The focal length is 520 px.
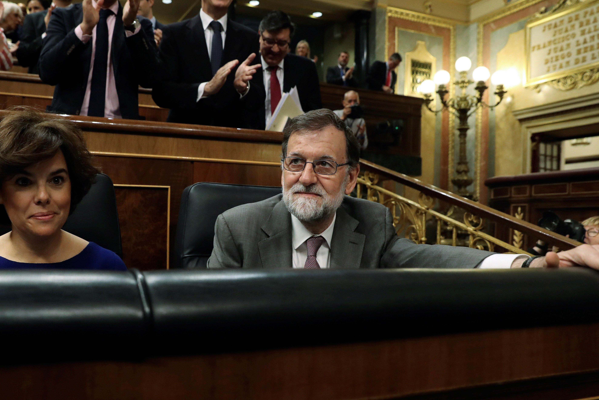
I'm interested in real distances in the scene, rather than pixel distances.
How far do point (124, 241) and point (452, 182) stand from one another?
5.90 meters

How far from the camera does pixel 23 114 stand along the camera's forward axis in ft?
4.02

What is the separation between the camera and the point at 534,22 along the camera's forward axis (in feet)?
24.6

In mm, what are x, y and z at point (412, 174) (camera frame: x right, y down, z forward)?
(1532, -341, 7141)

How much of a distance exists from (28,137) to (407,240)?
0.99 meters

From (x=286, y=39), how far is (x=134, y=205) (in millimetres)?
1166

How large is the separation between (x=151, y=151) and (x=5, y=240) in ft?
2.60

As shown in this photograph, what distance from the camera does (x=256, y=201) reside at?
1675mm

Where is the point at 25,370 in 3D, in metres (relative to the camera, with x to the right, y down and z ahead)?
(-0.21, 0.13, 0.39)

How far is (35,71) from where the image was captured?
353cm

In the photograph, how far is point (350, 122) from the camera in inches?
192

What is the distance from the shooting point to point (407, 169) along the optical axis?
23.1 feet

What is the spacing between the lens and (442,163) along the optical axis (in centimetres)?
847

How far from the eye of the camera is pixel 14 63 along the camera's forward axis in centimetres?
440

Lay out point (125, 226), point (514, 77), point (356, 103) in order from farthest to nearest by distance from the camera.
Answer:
point (514, 77)
point (356, 103)
point (125, 226)

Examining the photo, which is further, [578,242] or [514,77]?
[514,77]

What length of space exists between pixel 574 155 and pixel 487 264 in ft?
28.1

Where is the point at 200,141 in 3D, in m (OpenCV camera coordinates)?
(-0.39, -0.23, 2.04)

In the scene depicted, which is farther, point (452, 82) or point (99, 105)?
point (452, 82)

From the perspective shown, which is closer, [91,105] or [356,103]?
[91,105]

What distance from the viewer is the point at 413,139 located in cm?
727

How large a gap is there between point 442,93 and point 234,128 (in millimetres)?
4907

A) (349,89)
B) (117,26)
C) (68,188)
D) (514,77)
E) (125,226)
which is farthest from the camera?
(514,77)
